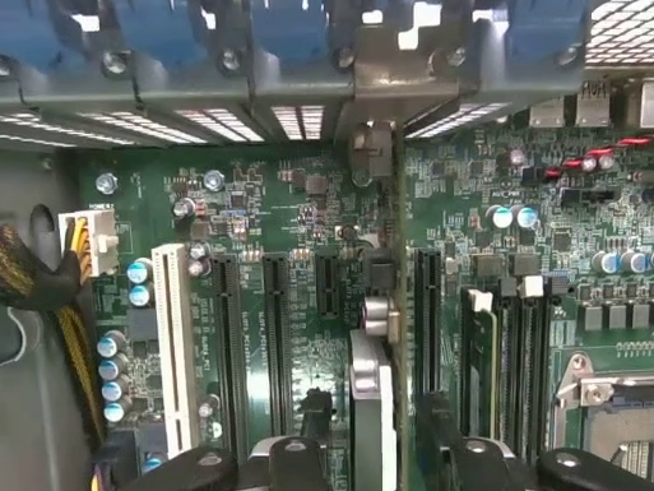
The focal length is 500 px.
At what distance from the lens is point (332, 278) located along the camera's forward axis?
0.203 metres

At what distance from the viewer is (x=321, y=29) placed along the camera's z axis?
81mm

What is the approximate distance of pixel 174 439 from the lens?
198 mm

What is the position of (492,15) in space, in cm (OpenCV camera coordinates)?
(2.9, -4.1, 8.8)

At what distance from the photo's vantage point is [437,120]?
0.435 feet

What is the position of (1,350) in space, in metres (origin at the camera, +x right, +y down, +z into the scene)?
(-0.101, 0.033, 0.158)

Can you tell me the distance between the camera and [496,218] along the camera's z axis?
0.654 ft

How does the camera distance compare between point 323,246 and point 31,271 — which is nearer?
point 31,271

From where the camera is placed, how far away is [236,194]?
7.96 inches

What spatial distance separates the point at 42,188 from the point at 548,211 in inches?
7.75

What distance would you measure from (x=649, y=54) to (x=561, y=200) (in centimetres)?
6.8

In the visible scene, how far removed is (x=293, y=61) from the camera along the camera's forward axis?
8.9 cm

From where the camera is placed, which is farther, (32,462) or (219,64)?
(32,462)

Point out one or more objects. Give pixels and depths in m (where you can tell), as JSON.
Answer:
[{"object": "processor socket", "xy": [627, 402], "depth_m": 0.213}, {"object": "green motherboard", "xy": [296, 216], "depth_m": 0.203}, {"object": "gpu", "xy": [374, 435]}]

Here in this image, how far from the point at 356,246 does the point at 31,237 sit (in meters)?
0.119

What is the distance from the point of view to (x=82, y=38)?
0.086 metres

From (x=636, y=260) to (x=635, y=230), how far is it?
1.5 cm

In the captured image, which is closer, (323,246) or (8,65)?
(8,65)
